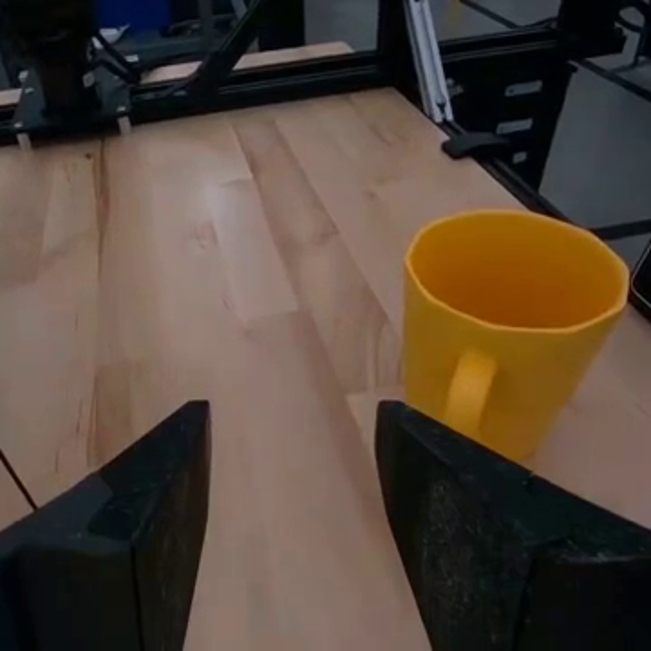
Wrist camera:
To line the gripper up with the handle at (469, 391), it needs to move 71 mm right.
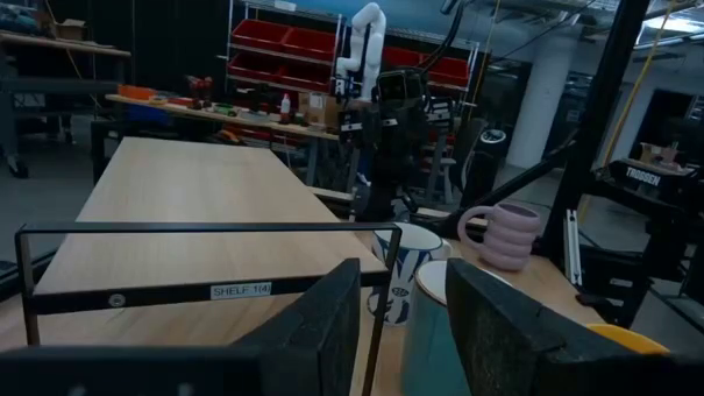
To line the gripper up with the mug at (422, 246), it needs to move 43 mm right.
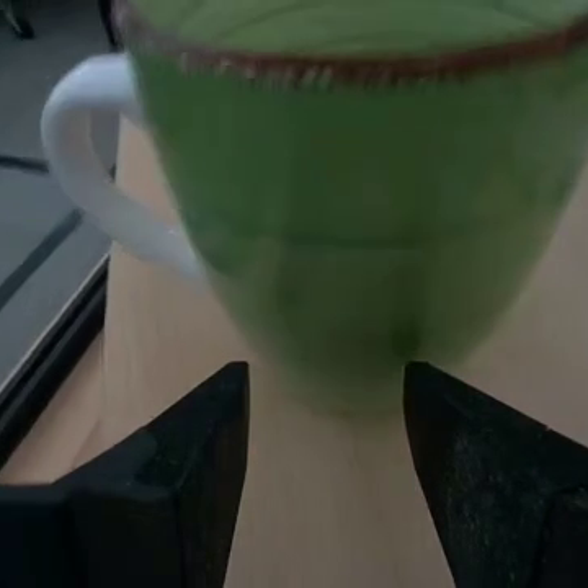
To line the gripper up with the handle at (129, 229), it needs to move 52 mm left.
